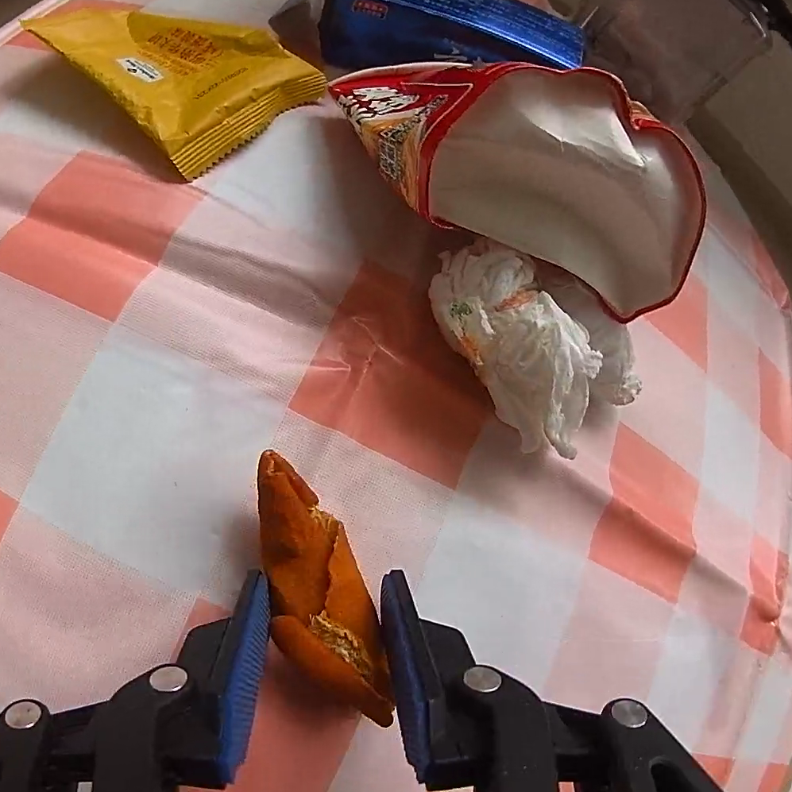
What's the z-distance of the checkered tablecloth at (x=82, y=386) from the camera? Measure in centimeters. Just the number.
12.1
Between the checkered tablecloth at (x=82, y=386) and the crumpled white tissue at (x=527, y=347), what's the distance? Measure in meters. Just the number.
0.118
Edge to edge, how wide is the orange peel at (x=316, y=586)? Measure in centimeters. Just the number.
2.2
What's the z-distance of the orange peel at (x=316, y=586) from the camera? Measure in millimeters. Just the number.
112
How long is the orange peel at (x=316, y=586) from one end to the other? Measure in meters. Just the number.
0.057
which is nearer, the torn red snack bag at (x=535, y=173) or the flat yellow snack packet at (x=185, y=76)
torn red snack bag
